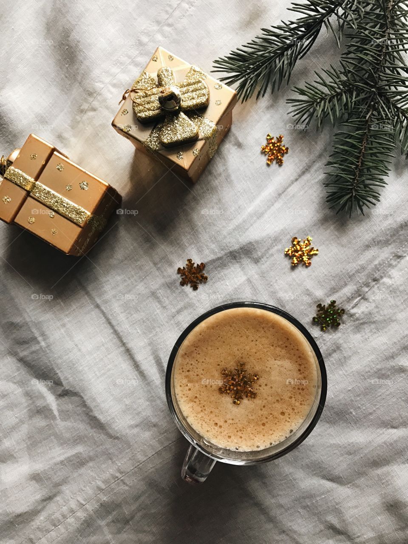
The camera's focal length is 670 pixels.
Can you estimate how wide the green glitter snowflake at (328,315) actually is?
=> 0.7 inches.
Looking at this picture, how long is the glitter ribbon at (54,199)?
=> 2.5 inches.
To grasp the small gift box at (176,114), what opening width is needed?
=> 2.3 inches.
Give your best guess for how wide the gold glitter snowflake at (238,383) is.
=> 0.9 inches.
